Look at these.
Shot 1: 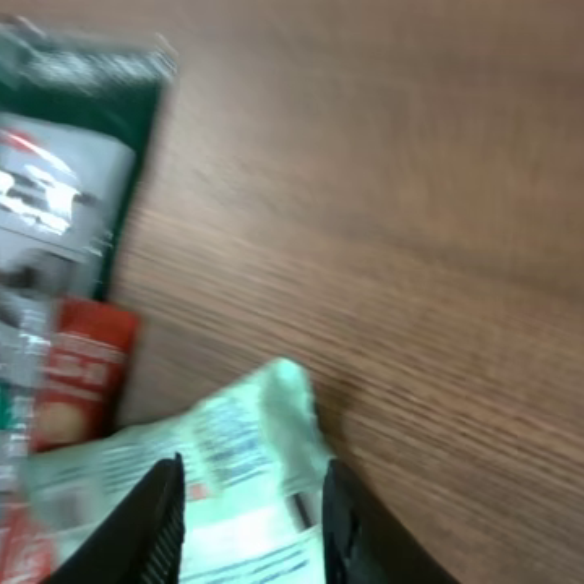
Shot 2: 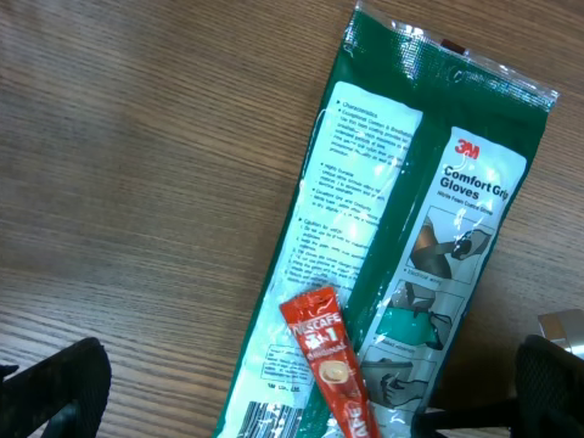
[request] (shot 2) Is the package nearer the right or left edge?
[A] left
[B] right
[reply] [B]
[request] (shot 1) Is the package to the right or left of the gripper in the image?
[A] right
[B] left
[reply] [B]
